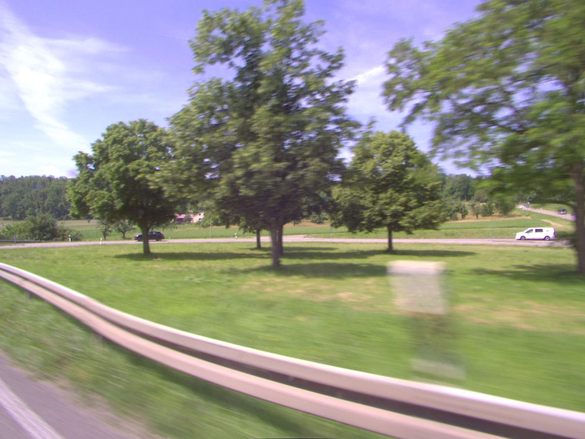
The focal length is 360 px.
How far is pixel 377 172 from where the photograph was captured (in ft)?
110

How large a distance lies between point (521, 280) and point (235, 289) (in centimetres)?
1197

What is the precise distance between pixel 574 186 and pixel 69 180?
32142mm

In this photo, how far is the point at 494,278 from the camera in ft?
50.2

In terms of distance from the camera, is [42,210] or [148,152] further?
[42,210]

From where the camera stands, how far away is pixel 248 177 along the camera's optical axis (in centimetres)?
1431

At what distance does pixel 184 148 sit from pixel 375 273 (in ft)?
34.1

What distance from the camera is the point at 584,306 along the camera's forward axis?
29.5 feet

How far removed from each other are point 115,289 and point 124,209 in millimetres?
21223

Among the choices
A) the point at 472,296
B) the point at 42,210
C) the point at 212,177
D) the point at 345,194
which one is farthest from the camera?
the point at 42,210

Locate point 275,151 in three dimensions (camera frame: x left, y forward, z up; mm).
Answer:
(751, 15507, 2815)

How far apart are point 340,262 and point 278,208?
7.47 meters

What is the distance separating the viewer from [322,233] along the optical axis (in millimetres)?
77913

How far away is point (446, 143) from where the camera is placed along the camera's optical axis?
14016 millimetres

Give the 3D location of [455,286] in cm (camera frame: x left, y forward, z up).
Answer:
(-554, 1217, -221)

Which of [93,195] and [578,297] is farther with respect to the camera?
[93,195]

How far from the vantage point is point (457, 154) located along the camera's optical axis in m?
13.5

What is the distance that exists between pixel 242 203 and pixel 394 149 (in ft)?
66.9

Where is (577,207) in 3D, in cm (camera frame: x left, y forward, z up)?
(-1224, 1540, 51)

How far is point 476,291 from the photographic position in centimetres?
1159

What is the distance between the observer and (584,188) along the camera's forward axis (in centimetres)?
1499

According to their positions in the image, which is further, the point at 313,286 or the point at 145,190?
the point at 145,190

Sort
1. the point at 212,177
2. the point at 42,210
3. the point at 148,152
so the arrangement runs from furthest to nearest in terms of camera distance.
the point at 42,210 → the point at 148,152 → the point at 212,177
